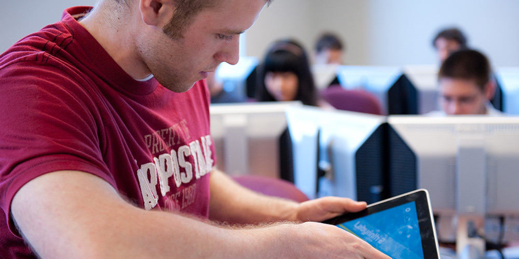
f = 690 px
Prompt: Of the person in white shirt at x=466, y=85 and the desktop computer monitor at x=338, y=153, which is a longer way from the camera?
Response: The person in white shirt is further.

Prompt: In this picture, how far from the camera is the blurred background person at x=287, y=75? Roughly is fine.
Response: Somewhere near 286 cm.

